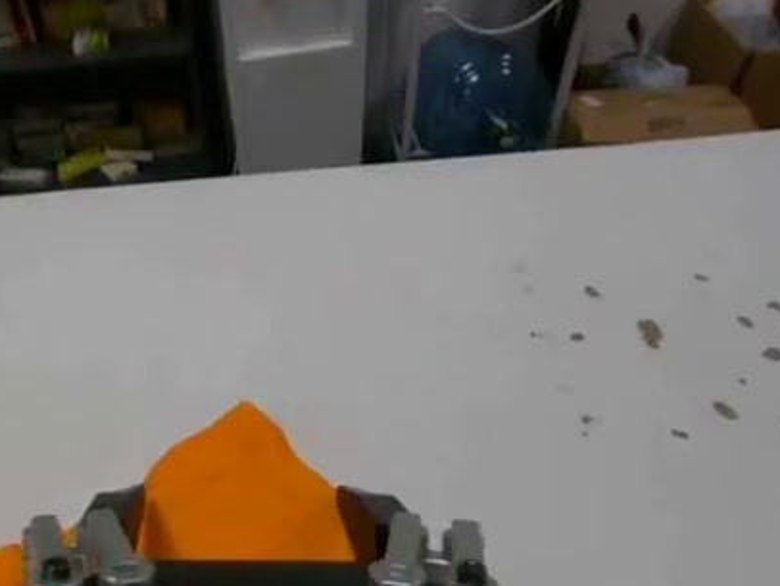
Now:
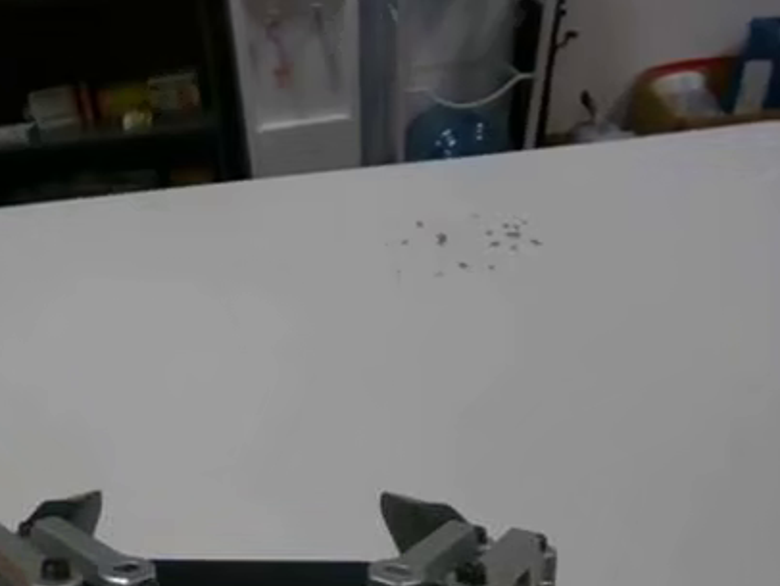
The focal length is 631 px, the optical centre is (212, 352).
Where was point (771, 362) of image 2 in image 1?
out of view
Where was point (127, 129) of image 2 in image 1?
[79, 53]
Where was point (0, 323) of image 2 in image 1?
out of view
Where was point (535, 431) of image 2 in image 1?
out of view
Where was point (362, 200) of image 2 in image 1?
[472, 231]
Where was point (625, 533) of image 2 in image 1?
out of view
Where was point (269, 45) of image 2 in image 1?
out of view
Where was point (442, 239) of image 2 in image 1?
[658, 335]
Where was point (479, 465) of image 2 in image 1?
out of view
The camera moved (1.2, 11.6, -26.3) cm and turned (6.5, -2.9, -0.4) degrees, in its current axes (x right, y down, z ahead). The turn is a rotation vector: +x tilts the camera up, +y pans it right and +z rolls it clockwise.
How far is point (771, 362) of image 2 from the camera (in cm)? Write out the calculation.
In image 1: out of view, so can't triangulate
Depth: about 36.1 cm
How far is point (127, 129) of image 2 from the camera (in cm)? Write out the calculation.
In image 1: (79, 53)
Lens distortion: small
Corrected for the turn = (79, 53) rotated by (-6.5, 2.9, 0.4) degrees = (119, 138)
Disparity in y = 138 - 129 = 9 px, too small to triangulate
Depth: about 177.1 cm
